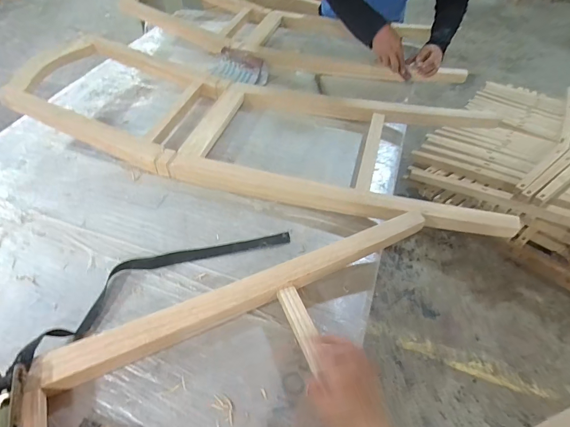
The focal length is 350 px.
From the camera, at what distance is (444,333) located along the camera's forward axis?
4.348 feet

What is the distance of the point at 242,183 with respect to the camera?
0.751 meters

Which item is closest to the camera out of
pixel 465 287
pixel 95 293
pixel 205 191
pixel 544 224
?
pixel 95 293

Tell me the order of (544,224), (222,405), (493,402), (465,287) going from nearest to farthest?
(222,405) < (493,402) < (544,224) < (465,287)

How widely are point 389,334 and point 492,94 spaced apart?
4.552 ft

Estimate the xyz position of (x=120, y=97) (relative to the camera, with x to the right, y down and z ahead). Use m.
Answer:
(-0.477, -0.336, 0.996)

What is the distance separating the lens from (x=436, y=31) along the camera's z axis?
1.109 metres

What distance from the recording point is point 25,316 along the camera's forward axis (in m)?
0.566

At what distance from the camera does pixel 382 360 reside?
4.131 ft

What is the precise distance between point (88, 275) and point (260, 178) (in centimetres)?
37.4

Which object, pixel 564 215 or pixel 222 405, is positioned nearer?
pixel 222 405

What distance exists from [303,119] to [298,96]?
99 mm

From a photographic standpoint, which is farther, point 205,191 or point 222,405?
point 205,191

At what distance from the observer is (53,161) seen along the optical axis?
0.819 metres

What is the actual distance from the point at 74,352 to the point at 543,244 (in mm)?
1582

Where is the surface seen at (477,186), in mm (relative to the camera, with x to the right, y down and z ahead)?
(746, -105, 1366)

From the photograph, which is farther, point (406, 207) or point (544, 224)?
point (544, 224)

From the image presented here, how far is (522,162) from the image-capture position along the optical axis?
4.849 feet

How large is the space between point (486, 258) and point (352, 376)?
1.340 m

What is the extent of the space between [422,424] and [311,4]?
2.182 meters

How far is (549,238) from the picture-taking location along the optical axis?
52.46 inches

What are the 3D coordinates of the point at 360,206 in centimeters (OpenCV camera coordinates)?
(15.1, -1.3, 70.7)

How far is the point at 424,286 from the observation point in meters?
1.436
